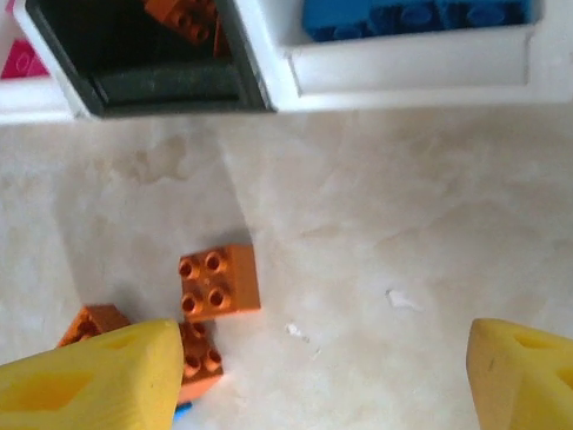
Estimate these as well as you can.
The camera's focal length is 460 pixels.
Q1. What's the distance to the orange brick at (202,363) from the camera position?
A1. Depth: 21.7 cm.

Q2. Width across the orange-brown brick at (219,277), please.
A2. Roughly 3.5 cm.

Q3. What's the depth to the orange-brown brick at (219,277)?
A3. It's 21.4 cm away.

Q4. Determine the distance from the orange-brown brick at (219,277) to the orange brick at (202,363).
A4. Close to 4.2 cm.

